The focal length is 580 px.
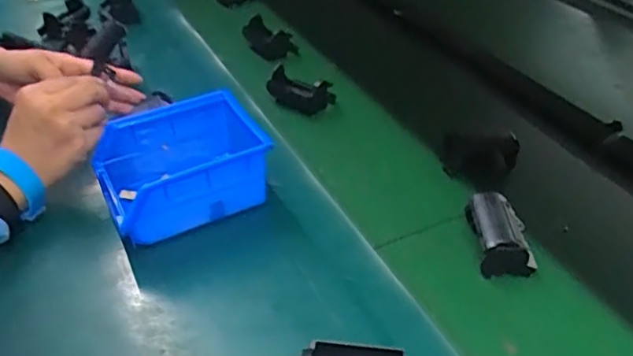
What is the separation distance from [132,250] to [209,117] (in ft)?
0.497

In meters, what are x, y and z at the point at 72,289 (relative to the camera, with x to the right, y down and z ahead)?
(-0.203, 0.093, 0.485)

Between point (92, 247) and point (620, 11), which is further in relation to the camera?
point (620, 11)

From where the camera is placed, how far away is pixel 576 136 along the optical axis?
0.617 meters

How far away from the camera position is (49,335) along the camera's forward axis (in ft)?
1.476

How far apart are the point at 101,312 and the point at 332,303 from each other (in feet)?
0.602

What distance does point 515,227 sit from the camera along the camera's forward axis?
1.607ft

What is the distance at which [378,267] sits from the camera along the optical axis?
18.00 inches

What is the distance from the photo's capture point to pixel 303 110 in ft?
2.228

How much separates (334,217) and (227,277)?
104mm

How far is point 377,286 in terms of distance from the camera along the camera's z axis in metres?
0.452

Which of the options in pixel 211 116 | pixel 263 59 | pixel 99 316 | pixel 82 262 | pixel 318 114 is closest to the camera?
pixel 99 316

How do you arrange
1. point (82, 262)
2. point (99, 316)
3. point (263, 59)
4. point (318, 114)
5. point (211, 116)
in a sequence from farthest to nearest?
point (263, 59) → point (318, 114) → point (211, 116) → point (82, 262) → point (99, 316)

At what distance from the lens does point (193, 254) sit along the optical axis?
508 millimetres

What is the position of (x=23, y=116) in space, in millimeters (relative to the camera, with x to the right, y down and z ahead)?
(-255, -54, 506)

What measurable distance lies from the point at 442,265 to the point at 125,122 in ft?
1.035

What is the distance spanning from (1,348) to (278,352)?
210 mm

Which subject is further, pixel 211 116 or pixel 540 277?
pixel 211 116

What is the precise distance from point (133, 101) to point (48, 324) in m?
0.306

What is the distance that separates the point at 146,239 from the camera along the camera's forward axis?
0.504 m

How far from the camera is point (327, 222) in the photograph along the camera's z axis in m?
0.502

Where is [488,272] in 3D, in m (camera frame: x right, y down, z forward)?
(0.142, 0.078, 0.481)

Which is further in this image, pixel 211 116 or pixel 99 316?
pixel 211 116
